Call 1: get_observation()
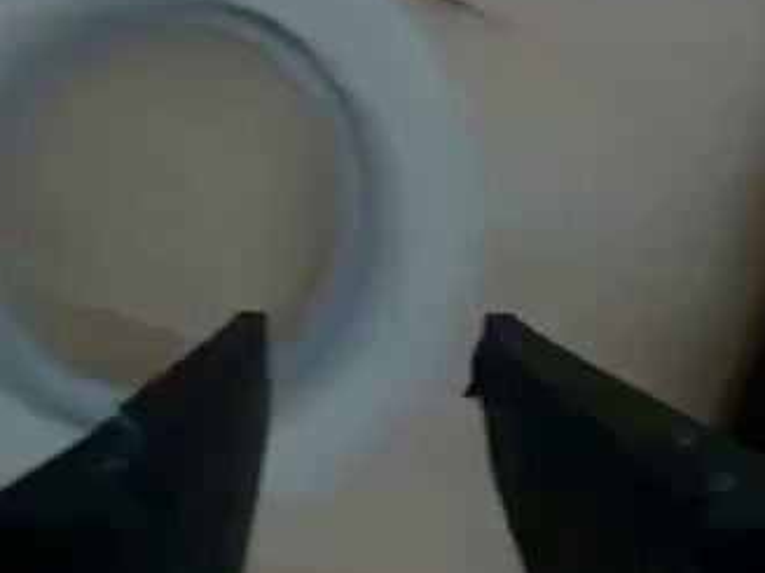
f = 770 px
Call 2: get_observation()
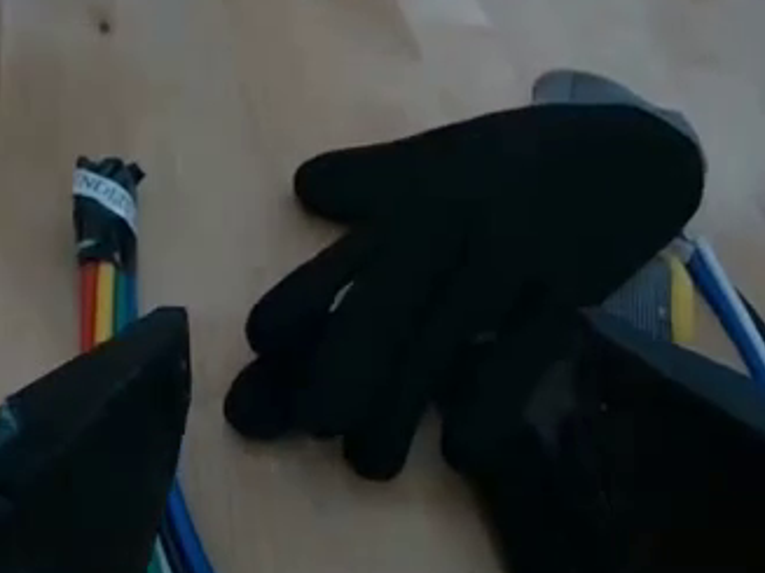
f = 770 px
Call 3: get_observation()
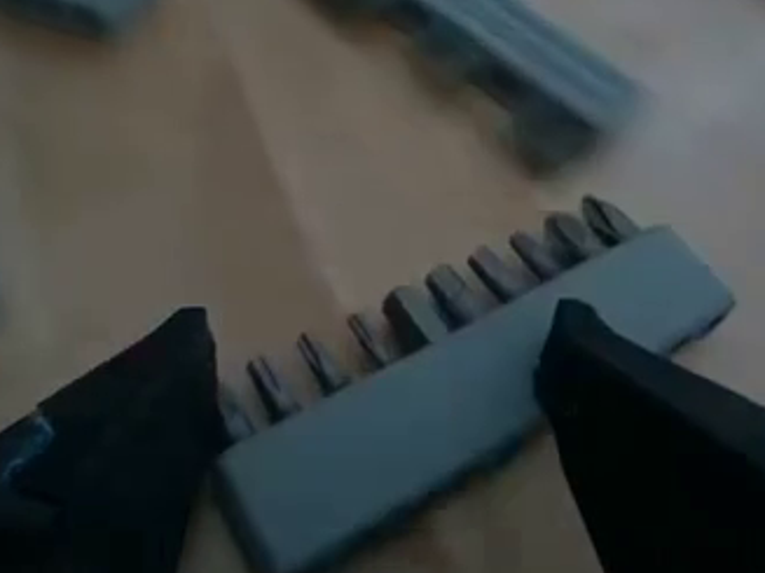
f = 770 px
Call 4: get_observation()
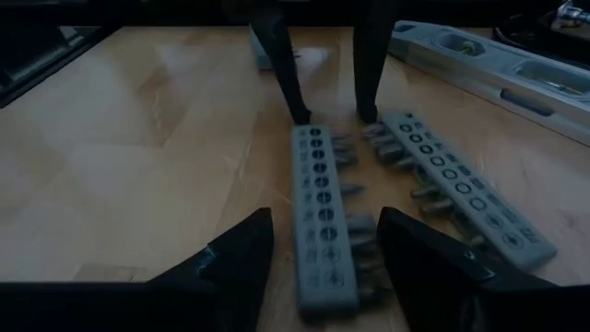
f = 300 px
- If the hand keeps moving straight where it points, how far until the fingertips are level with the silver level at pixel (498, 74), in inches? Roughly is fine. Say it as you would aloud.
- Three inches.
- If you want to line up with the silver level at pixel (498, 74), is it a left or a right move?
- Right.
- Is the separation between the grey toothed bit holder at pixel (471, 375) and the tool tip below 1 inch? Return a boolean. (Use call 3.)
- True
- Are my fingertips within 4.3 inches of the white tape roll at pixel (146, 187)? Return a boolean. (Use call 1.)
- True
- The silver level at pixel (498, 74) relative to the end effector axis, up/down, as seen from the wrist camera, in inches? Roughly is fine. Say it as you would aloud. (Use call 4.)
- Up by two inches.
